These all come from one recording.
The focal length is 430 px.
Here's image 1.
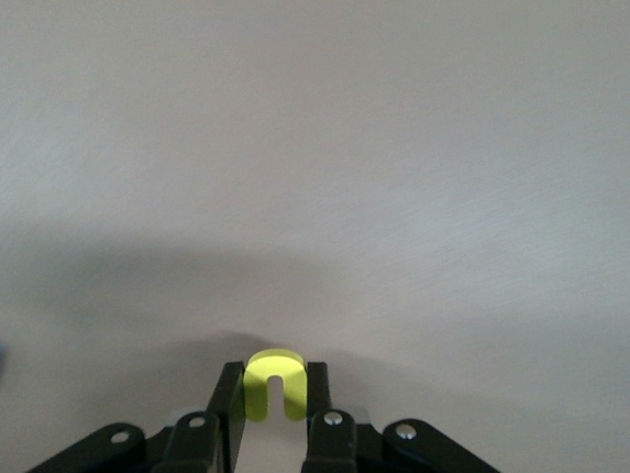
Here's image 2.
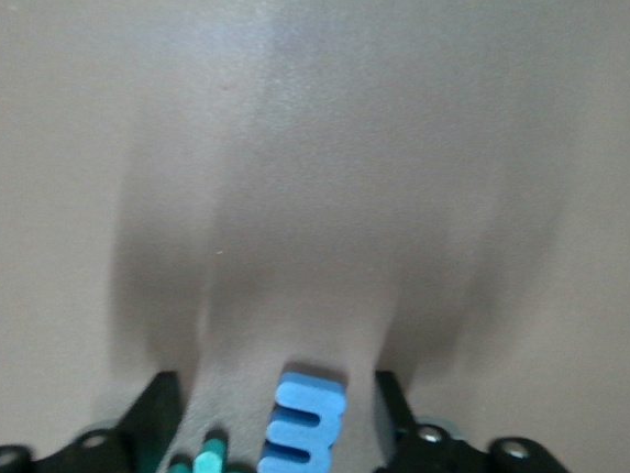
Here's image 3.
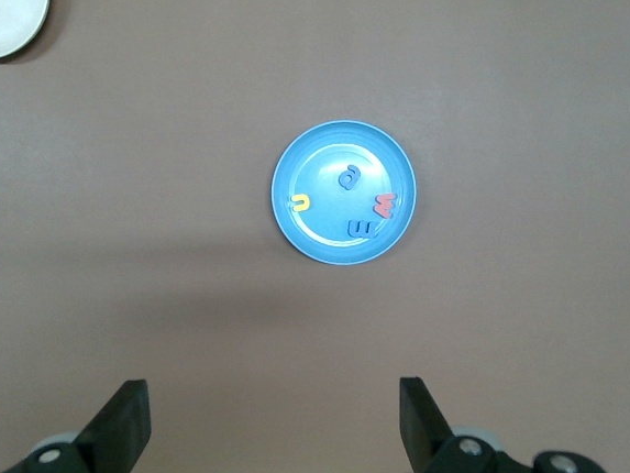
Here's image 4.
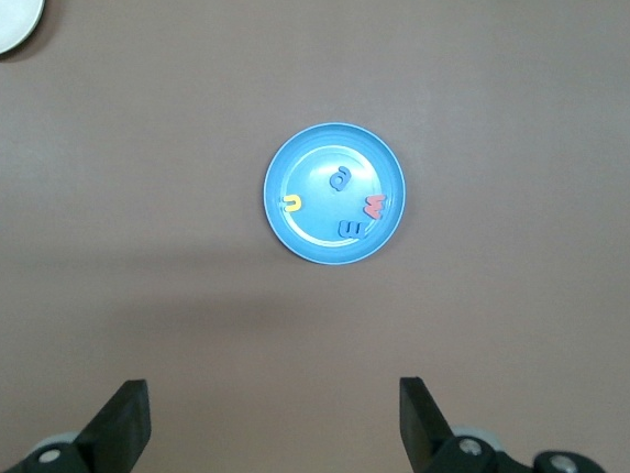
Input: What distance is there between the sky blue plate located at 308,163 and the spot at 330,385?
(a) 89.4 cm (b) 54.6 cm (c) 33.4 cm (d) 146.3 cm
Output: c
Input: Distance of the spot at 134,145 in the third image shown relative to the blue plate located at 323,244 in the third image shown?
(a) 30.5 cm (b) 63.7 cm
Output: a
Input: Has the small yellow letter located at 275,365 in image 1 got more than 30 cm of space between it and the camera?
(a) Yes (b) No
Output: b
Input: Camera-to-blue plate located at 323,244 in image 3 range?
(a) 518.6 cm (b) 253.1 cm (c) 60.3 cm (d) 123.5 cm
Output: c
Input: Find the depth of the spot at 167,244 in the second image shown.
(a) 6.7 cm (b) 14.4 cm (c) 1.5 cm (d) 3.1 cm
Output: b
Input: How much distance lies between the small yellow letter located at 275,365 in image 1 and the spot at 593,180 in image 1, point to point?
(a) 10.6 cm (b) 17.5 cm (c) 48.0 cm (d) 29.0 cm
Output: b
